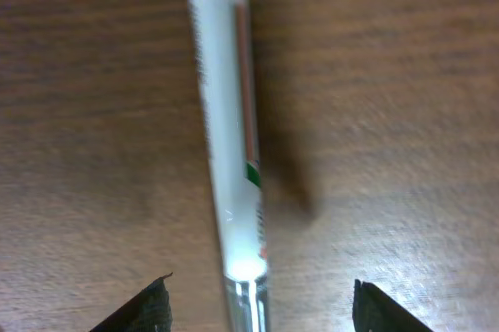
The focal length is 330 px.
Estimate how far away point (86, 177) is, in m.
0.117
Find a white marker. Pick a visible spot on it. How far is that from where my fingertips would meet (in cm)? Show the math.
Where the fingertips would meet: at (263, 297), depth ≈ 9.5 cm
White marker: at (219, 15), depth ≈ 9.0 cm
Ahead = object depth - fingertip depth = 9.0 - 9.5 = -0.5 cm
Right of the fingertips ≈ -1.2 cm
Down from the fingertips ≈ -8.0 cm
Straight-line distance = sqrt(ahead^2 + right^2 + down^2) = sqrt((-0.5)^2 + (-1.2)^2 + (-8.0)^2) = 8.1 cm
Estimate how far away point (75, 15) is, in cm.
10.4
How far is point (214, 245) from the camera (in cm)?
12.3
